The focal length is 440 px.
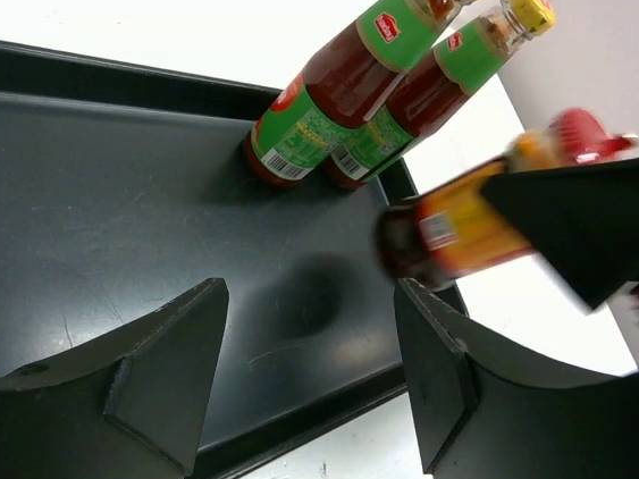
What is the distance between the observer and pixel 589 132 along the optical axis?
0.690ft

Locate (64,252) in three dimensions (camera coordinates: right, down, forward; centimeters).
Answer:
(-13.0, 0.7, 22.4)

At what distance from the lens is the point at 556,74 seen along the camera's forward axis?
0.739 metres

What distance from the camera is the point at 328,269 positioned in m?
0.329

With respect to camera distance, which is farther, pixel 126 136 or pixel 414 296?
pixel 126 136

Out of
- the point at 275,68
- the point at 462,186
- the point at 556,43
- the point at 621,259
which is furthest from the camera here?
the point at 556,43

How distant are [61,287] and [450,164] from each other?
421 mm

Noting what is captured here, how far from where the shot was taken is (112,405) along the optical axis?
7.4cm

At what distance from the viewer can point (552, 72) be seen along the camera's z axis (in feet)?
2.445

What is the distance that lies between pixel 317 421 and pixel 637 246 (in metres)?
0.185

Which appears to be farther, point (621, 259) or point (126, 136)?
point (126, 136)

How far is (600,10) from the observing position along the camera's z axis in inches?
26.98

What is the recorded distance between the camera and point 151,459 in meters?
0.089

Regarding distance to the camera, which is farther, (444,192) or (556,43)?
(556,43)

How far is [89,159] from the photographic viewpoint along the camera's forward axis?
253 millimetres

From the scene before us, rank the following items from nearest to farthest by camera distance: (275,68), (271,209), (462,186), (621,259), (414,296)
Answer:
1. (414,296)
2. (621,259)
3. (462,186)
4. (271,209)
5. (275,68)

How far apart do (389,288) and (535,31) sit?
0.205m

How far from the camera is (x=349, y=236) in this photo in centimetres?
35.7

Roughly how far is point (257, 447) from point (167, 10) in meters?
0.316

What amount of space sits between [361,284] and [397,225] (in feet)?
0.285

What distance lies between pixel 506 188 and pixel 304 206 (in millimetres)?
165

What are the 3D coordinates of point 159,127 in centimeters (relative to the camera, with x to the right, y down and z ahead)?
(-10.5, -7.3, 29.0)

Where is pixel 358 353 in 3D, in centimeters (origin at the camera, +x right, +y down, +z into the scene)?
(2.7, 8.1, 31.2)
